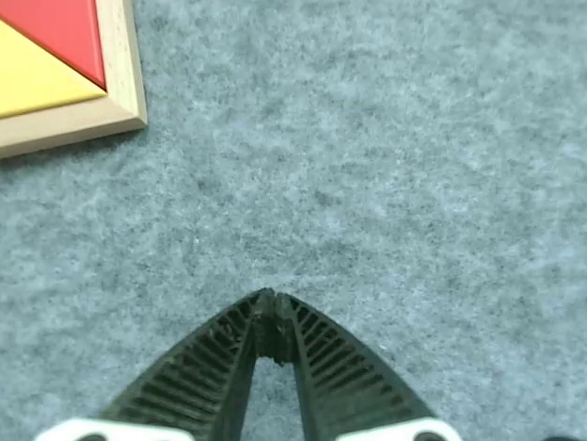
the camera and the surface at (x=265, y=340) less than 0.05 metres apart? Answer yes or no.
No.
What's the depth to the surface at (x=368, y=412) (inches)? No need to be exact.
3 inches.
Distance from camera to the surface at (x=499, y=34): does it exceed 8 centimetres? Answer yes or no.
Yes.
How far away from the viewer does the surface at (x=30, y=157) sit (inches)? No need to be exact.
6 inches.
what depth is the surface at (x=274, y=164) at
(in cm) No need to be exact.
14 centimetres.
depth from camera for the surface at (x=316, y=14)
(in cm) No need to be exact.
15 centimetres.
